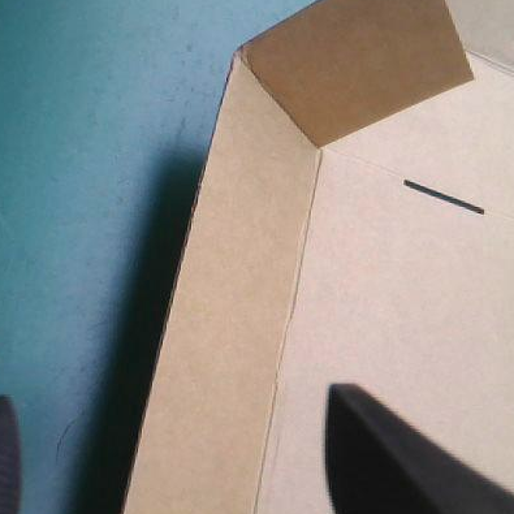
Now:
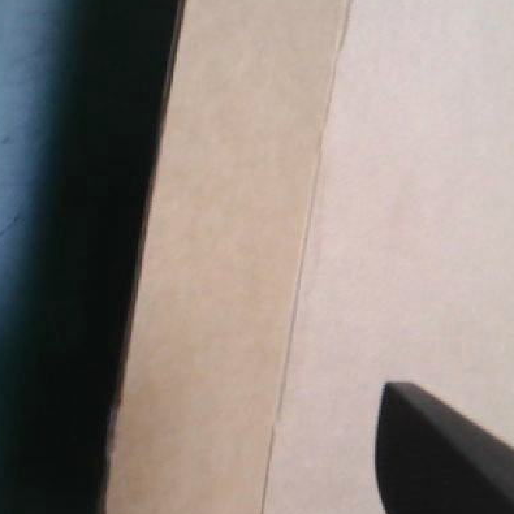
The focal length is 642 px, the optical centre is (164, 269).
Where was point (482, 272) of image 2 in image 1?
hidden
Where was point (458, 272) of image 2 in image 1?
hidden
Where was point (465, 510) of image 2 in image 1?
on the gripper
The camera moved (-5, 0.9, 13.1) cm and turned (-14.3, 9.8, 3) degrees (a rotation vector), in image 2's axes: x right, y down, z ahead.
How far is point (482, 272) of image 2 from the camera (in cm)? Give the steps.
Same point in image 1: hidden, so can't triangulate
Estimated depth ≈ 26.2 cm
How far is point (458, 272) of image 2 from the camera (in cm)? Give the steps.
Same point in image 1: hidden, so can't triangulate
Estimated depth ≈ 25.6 cm
